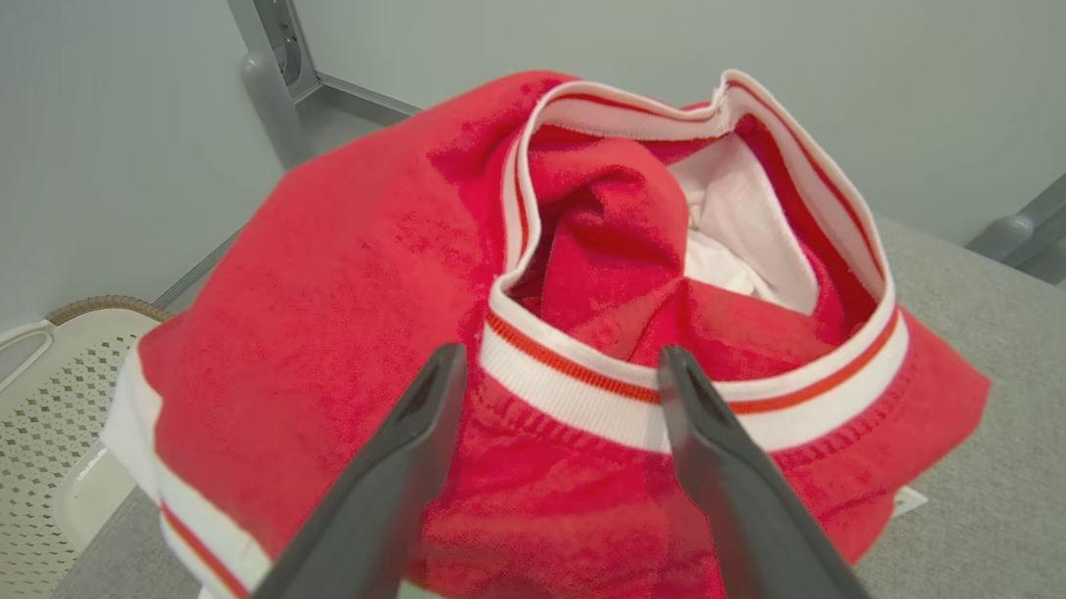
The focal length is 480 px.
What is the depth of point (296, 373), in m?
0.112
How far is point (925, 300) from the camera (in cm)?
24.0
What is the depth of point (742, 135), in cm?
17.5
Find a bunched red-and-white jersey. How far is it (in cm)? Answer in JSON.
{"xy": [334, 322], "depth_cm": 11.7}
